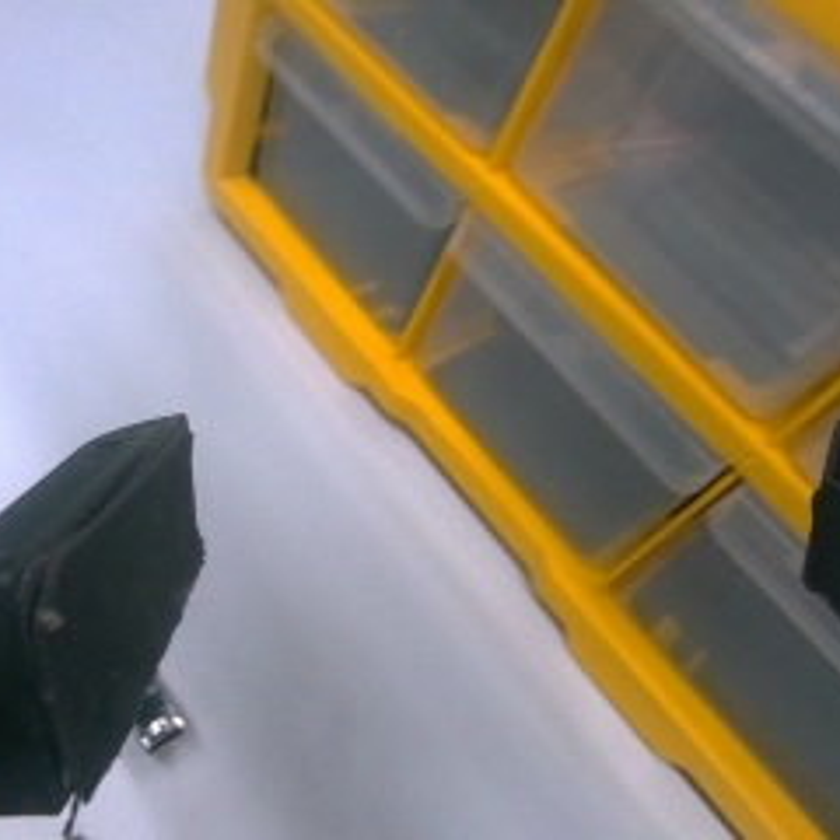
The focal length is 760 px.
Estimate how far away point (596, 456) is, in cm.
26.0
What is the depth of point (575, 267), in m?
0.235
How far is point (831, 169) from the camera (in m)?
0.177
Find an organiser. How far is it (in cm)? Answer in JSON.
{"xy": [603, 456], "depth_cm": 25.9}
